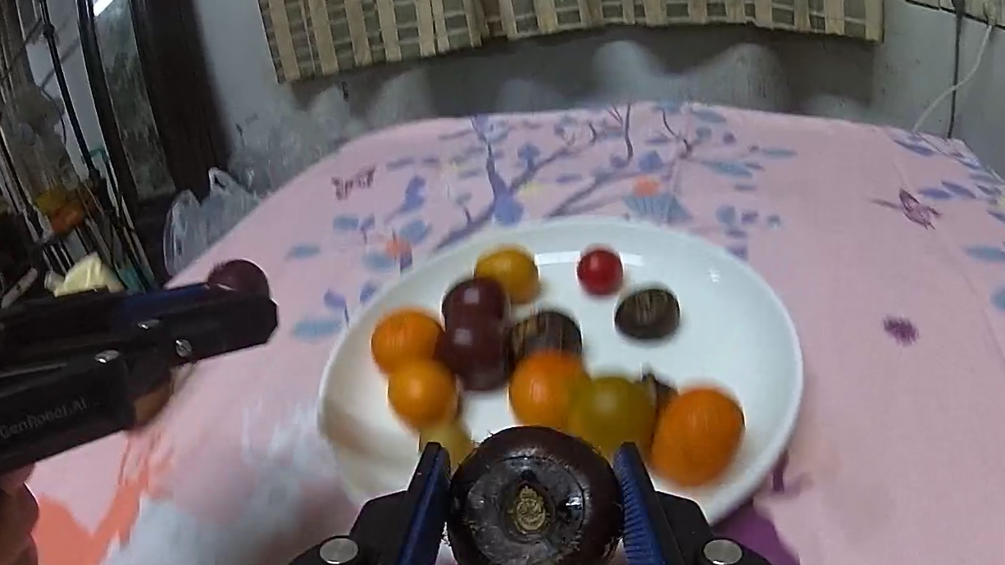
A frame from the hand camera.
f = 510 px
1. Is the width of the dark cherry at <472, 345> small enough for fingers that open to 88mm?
yes
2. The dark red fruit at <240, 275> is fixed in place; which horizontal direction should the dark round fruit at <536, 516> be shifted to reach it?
left
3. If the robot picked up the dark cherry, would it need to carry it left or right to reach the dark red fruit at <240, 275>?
left
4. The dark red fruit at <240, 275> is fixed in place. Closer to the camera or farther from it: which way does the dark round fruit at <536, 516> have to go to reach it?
farther
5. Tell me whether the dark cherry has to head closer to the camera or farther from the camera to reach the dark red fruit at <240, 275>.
closer
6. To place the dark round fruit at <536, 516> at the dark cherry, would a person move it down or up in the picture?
up
